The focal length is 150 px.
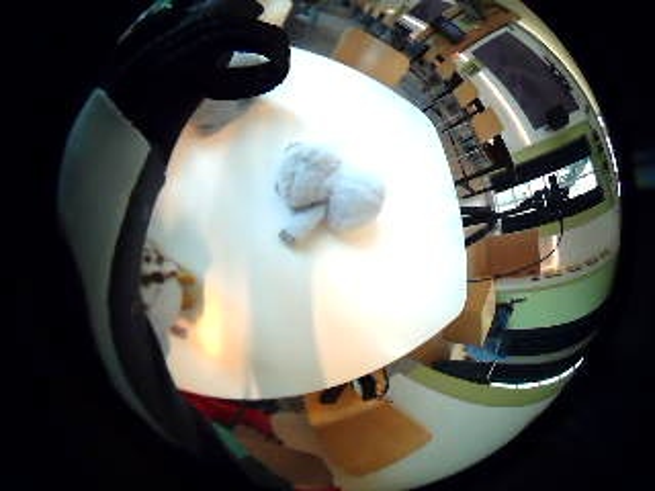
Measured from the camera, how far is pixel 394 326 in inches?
9.97

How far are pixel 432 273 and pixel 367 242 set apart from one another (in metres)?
0.199

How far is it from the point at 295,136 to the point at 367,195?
0.542ft

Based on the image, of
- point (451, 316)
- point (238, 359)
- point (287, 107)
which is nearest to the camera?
point (238, 359)

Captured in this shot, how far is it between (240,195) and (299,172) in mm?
88

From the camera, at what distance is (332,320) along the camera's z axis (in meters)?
0.214

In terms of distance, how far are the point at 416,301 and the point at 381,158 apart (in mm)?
310

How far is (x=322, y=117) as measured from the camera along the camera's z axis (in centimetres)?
25.6

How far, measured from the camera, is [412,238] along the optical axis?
30.0 centimetres

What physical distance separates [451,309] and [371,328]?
289mm

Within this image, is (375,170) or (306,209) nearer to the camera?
(306,209)

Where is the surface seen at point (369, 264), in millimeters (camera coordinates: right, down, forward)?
(61, 48, 251)

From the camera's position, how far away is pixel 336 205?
0.194 meters

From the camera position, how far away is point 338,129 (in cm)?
26.5

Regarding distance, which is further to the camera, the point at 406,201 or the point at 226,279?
the point at 406,201

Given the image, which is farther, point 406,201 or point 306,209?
point 406,201

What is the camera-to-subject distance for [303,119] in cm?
24.0

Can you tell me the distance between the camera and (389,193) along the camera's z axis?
0.291m

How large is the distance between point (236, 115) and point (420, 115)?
596 millimetres

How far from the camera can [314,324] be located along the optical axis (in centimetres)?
20.3

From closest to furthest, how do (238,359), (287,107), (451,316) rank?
1. (238,359)
2. (287,107)
3. (451,316)

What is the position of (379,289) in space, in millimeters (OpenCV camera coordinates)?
(81, 92, 252)

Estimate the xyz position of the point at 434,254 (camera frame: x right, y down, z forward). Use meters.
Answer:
(0.244, 0.044, 0.325)
